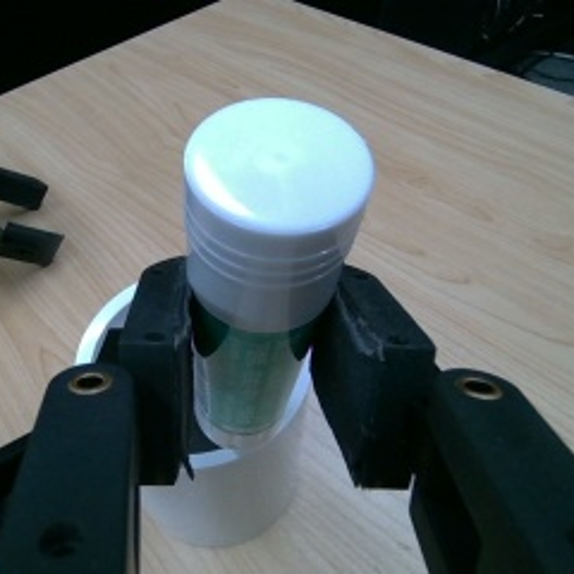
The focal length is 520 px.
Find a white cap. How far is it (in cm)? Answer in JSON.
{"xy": [278, 159], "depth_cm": 7.3}
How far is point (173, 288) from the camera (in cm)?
9.3
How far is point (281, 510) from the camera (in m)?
0.232
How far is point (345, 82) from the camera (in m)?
0.483
